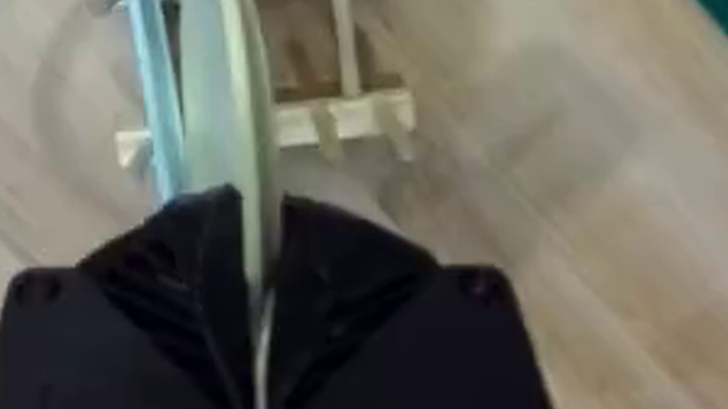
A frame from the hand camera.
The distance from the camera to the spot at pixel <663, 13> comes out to 39.5cm.
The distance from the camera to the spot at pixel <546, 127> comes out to 40.4cm.
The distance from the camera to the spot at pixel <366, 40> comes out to 38.1cm.
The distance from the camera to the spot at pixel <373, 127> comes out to 37.6cm.
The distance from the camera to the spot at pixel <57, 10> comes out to 35.8cm.
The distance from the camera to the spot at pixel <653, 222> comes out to 42.6cm.
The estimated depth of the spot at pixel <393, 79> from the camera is 38.8cm.
